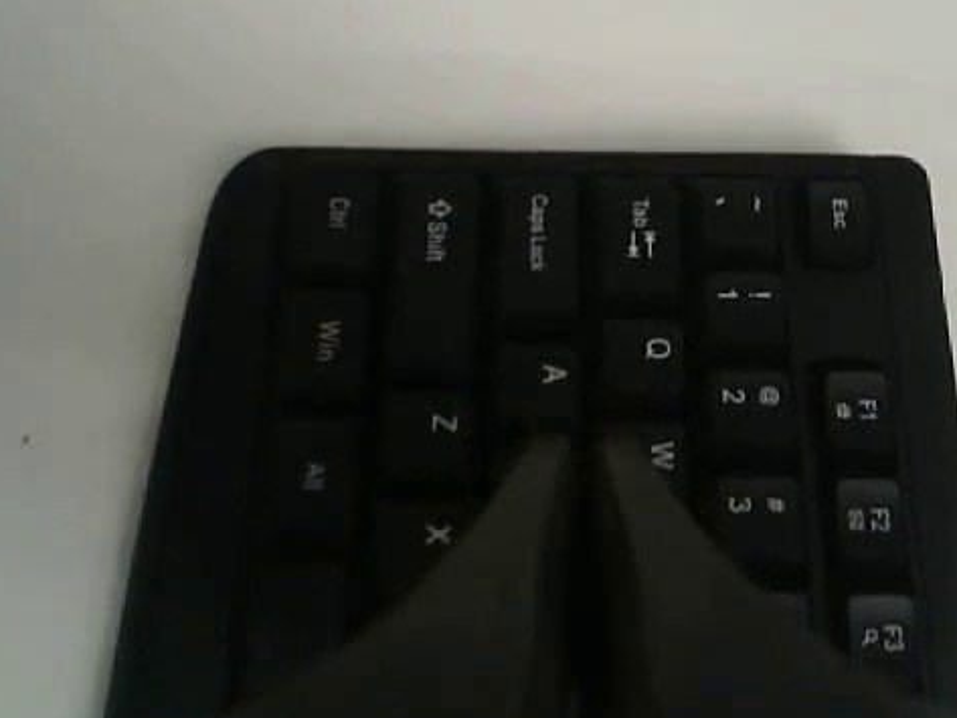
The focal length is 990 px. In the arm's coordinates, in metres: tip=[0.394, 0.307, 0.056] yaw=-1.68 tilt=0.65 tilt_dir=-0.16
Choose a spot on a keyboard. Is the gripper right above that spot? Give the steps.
Keyboard: pixel (401, 314)
Spot straight below the gripper: (557, 566)
Offset right in the picture ≈ -0.029 m
Offset up in the picture ≈ 0.042 m
Picture right, in the arm's axes = (cos(yaw), sin(yaw)) = (cos(-1.68), sin(-1.68)) = (-0.109, -0.994)
Picture up, in the arm's axes = (-sin(yaw), cos(yaw)) = (0.994, -0.109)
Move = offset right × picture right + offset up × picture up = -0.029 × (-0.109, -0.994) + 0.042 × (0.994, -0.109) = (0.045, 0.024) m
Goal = tip + move = (0.394, 0.307) + (0.045, 0.024) = (0.439, 0.331) m
Length of the move = √(0.045² + 0.024²) = 0.051 m
Lined up (within 0.02 m)? 0.051 ≥ 0.02, so no
